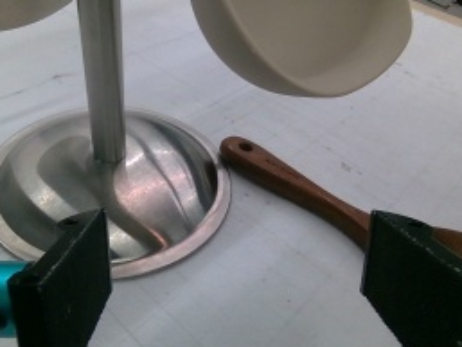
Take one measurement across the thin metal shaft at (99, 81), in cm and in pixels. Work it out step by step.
Real size ~ 1.6 cm
Edges: (86, 82), (120, 80)
Size in the image = sqrt((120 - 86)**2 + (82 - 80)**2) = 34 px
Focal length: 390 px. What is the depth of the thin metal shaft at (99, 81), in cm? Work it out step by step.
Distance = focal length * real size / size in the image = 390 * 1.6 / 34 = 18.4 cm
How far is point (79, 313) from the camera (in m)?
0.08
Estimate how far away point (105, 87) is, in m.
0.19
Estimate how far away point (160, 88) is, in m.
0.32
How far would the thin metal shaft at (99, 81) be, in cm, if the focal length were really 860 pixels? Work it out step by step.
Distance = focal length * real size / size in the image = 860 * 1.6 / 34 = 40.5 cm
